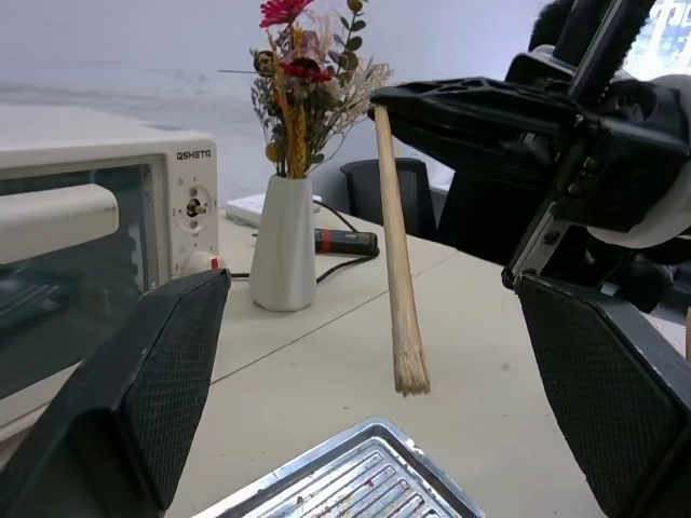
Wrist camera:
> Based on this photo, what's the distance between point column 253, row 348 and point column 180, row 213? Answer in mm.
Just about 151 mm.
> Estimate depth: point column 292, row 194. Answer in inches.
Point column 292, row 194 sits about 18.1 in away.
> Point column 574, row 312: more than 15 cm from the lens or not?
No.
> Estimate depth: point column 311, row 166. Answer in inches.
About 18.8 in.
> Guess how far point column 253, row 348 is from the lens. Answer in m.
It's 0.412 m away.
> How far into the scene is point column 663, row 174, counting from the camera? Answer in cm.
Maybe 13.2 cm.
